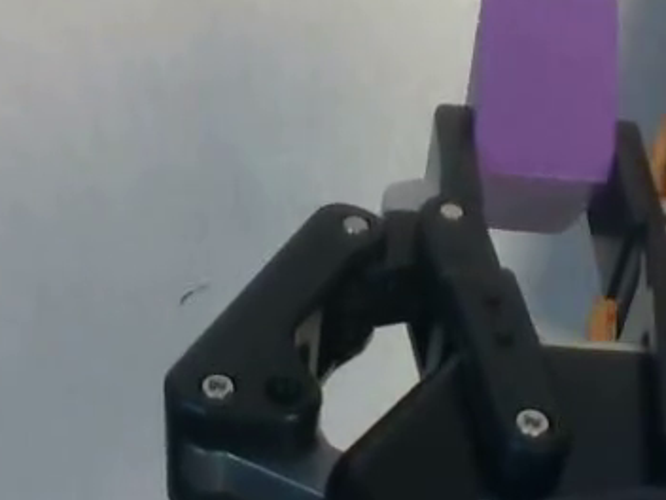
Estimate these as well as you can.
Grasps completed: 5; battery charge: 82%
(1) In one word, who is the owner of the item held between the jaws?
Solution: Unknown
(2) From the purple block at (543, 101), how far is pixel (526, 292) (metres)? No need to be exact. Just the number.
Solution: 0.25
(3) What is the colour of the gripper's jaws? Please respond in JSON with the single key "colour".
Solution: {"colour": "black"}
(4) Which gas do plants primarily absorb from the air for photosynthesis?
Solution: Carbon dioxide
(5) Depth estimate for pixel (526, 292), please. (Unit: metres) No need to be exact. Just the number.
Solution: 0.46
(6) Assess if the purple block at (543, 101) is at a larger distance from the camera than pixel (4, 232). (Y/N)
Solution: N
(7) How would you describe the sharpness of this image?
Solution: The image is somewhat soft and lacks fine detail.
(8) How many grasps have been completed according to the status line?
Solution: Five grasps have been completed.
